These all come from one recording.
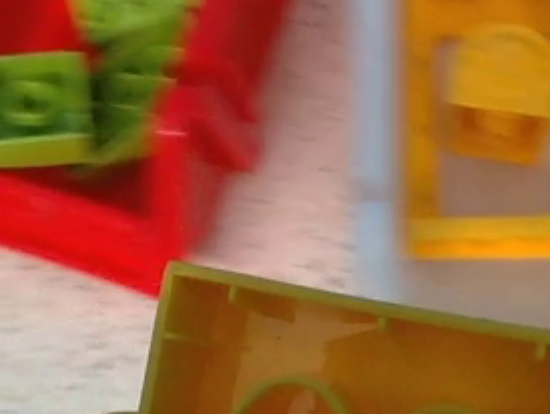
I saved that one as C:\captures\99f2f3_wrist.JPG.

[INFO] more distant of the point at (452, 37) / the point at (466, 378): the point at (452, 37)
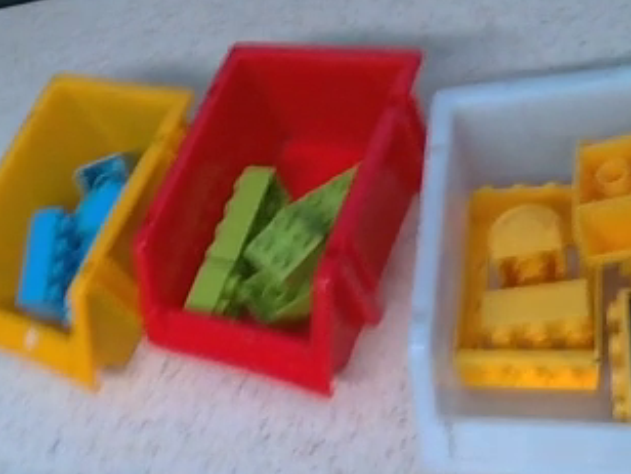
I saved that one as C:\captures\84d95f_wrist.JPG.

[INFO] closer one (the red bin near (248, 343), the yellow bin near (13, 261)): the red bin
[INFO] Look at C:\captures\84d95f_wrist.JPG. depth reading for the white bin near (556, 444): 34 cm
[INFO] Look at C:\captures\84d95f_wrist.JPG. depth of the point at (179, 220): 46 cm
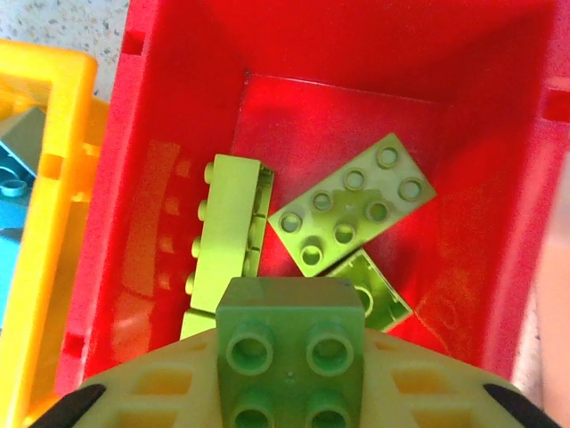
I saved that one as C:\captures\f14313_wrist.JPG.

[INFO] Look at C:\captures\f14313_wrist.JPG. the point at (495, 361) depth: 8 cm
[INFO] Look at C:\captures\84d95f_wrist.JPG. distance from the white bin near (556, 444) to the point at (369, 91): 22 cm
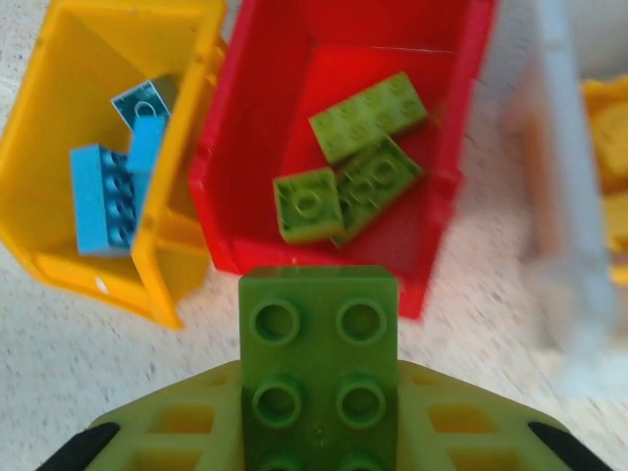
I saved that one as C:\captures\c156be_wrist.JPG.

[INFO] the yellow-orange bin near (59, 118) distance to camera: 24 cm
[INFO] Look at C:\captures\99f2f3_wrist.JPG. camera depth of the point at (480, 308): 25 cm
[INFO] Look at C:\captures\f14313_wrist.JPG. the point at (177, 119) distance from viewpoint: 12 cm
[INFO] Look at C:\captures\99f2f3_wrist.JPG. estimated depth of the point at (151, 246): 24 cm
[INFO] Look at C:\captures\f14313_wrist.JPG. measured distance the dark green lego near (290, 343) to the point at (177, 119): 8 cm
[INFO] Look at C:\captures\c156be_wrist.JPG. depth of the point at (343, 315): 7 cm
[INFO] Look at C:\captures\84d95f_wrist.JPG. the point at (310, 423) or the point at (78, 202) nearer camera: the point at (310, 423)
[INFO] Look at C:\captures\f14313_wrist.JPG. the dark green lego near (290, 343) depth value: 7 cm
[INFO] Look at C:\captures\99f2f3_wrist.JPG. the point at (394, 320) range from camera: 8 cm
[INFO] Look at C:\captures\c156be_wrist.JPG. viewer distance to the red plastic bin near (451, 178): 15 cm
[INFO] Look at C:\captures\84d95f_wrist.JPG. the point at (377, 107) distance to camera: 47 cm
